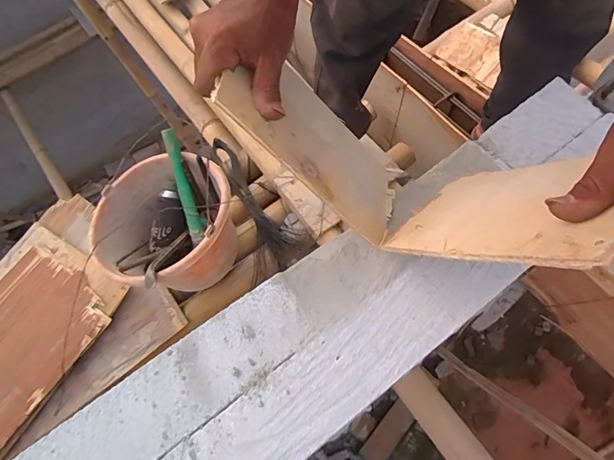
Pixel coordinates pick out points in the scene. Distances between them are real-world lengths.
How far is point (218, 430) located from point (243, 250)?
2.078 ft

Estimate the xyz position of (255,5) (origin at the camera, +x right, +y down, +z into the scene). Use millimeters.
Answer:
(-41, -179, 331)

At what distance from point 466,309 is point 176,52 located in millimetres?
1129

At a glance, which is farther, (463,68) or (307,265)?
(463,68)

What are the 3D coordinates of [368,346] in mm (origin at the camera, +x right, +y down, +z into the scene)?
(58, 108, 408)

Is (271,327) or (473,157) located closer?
(271,327)

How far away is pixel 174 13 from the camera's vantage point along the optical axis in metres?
1.28

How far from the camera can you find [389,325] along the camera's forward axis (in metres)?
0.41

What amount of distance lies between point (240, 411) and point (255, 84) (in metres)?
0.28

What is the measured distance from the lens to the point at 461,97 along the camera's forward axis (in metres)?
1.02

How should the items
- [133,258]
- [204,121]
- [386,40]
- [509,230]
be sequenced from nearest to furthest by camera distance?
[509,230] → [386,40] → [133,258] → [204,121]

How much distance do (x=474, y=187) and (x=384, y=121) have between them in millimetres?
818

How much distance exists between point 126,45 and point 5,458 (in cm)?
202.4

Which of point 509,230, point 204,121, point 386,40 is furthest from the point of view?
point 204,121

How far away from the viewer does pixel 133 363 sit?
95.5 centimetres

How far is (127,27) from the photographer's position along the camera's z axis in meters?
1.58

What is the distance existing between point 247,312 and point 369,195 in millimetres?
169

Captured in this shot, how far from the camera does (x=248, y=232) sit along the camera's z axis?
1019 millimetres

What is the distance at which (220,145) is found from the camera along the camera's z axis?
3.694 feet

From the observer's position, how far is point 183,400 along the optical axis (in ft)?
1.32

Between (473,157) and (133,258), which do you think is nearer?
(473,157)

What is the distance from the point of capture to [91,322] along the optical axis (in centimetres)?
95.4

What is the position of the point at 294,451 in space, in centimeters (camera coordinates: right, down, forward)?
(-1.0, 18.5, 37.9)
